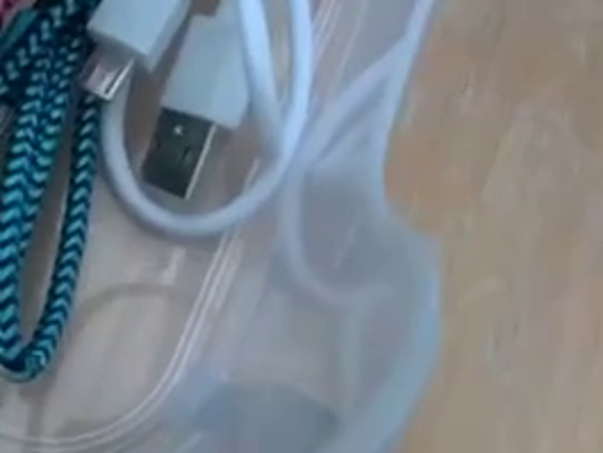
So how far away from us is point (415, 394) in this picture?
12.4 cm
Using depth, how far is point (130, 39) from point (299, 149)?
3.6 cm
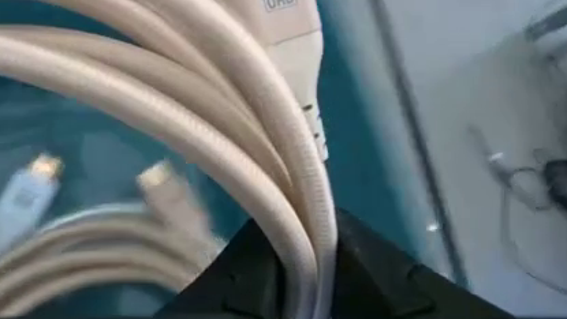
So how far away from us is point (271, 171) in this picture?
8.5 cm
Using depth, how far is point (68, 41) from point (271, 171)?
4.3 cm
